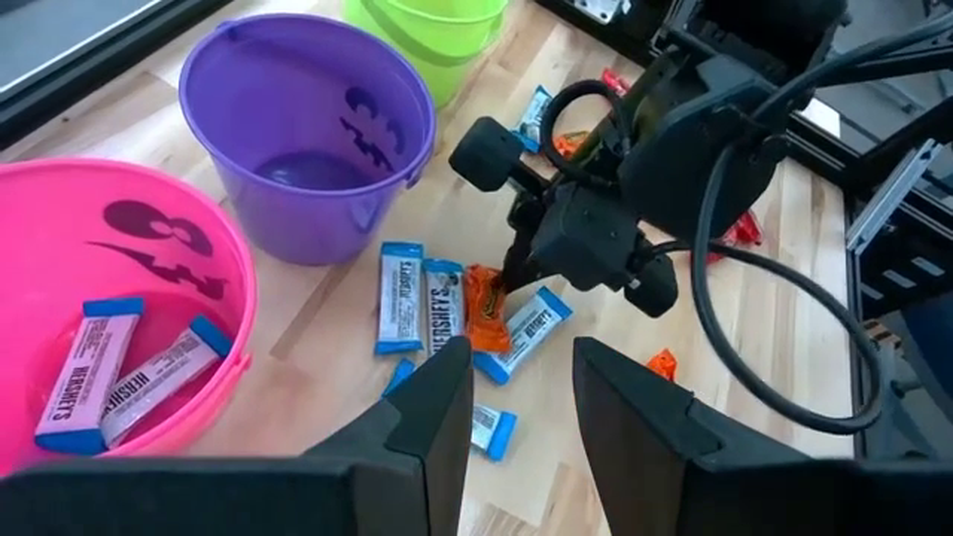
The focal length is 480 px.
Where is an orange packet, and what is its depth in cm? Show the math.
Pixel: (484, 295)
Edges: (483, 267), (489, 351)
Apparent size = sqrt((489 - 483)^2 + (351 - 267)^2) = 84 px
Real size: about 7.0 cm
Depth = focal length * real size / apparent size = 480 * 7.0 / 84 = 40.0 cm
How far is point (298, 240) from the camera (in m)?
0.319
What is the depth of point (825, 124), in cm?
70.1
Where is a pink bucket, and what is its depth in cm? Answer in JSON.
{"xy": [116, 233], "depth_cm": 26.6}
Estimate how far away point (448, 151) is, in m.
0.458
